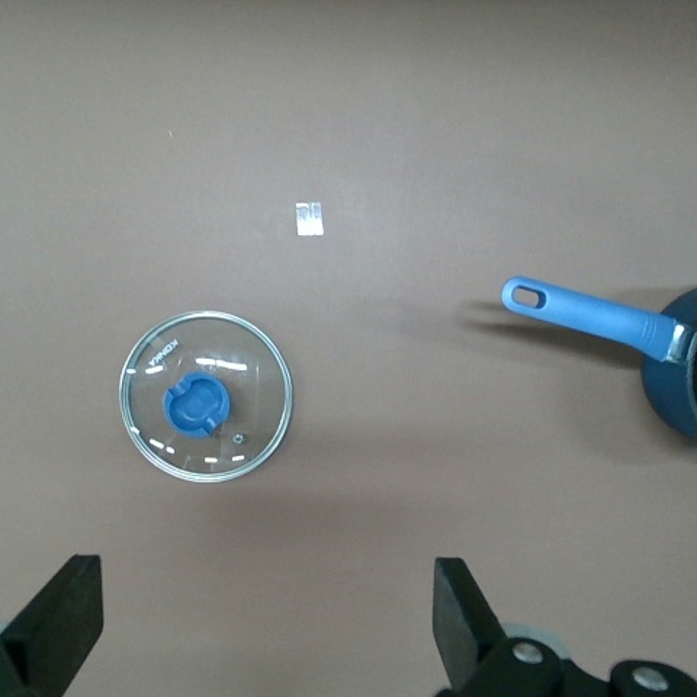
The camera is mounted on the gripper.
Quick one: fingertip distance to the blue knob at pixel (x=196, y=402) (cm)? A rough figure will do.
Around 37 cm to the blue knob at pixel (x=196, y=402).

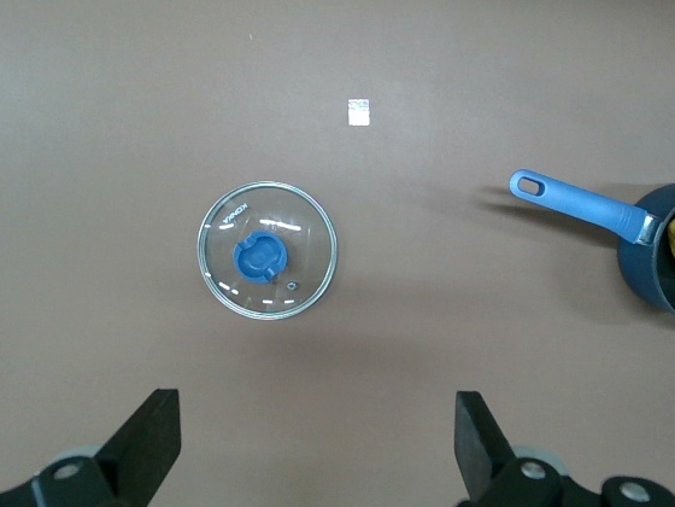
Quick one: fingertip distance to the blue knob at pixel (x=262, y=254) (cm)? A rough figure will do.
Around 38 cm to the blue knob at pixel (x=262, y=254).

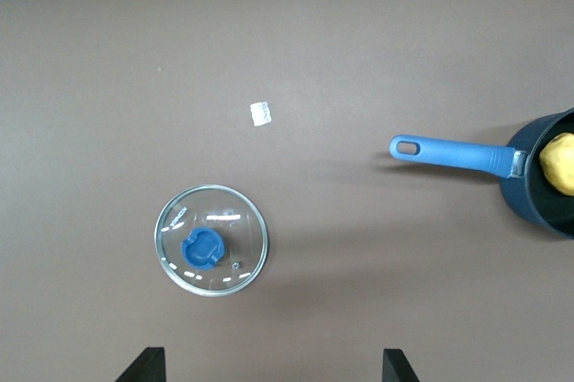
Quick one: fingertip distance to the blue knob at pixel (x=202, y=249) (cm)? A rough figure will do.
Around 38 cm to the blue knob at pixel (x=202, y=249).

